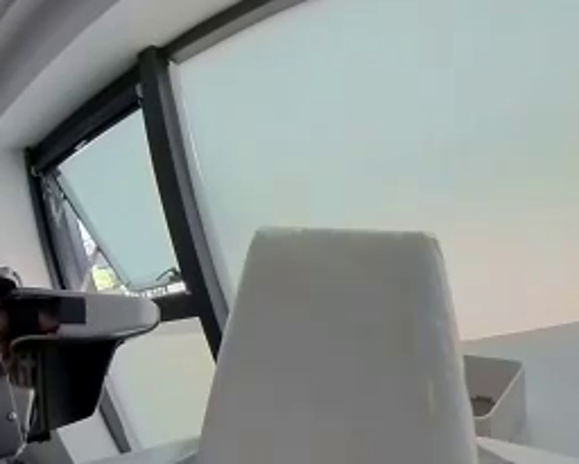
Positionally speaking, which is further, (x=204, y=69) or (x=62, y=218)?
(x=62, y=218)

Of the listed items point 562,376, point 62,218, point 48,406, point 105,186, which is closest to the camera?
point 48,406

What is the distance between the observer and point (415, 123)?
88.1 cm

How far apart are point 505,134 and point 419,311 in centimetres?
91.1

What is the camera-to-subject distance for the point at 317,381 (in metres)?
0.083

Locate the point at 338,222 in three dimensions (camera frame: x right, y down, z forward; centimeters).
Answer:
(14.1, -2.8, 99.9)

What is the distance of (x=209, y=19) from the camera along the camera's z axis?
106.2 cm

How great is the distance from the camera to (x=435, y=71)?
0.844m

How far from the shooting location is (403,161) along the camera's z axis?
90.3 cm

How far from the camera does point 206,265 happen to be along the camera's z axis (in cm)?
114.3

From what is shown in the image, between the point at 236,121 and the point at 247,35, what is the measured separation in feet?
0.930

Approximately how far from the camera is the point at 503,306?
817mm

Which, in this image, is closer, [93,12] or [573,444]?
[573,444]

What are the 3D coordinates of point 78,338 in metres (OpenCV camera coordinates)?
(-0.151, 0.070, 0.221)

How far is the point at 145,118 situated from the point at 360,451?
128.2 cm

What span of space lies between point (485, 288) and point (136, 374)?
1.496 meters

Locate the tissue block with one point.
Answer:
[333,451]

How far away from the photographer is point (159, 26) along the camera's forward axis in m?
1.020
